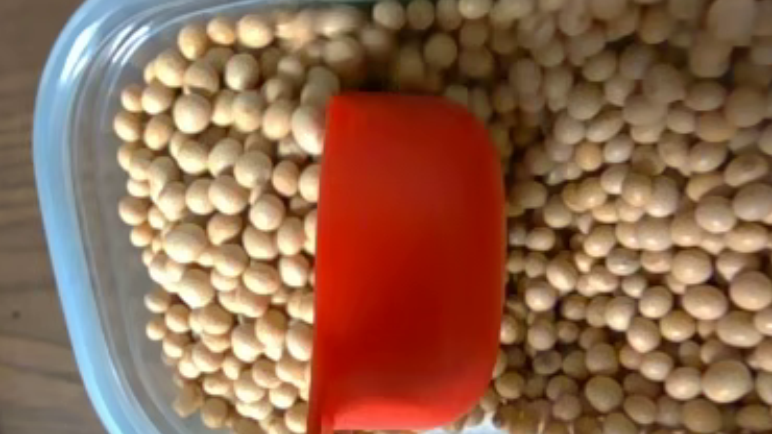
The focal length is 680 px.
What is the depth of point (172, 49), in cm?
13.1
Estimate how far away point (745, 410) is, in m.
0.123
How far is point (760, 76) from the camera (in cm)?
10.3
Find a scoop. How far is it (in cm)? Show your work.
Position in the image: (409, 249)
Opposite edges: (401, 429), (418, 97)
Apparent span = sqrt((418 - 401)^2 + (429 - 97)^2) = 332 px
Real span ≈ 5.3 cm
Distance from the camera = focal length * real span / apparent span = 680 * 5.3 / 332 = 10.9 cm
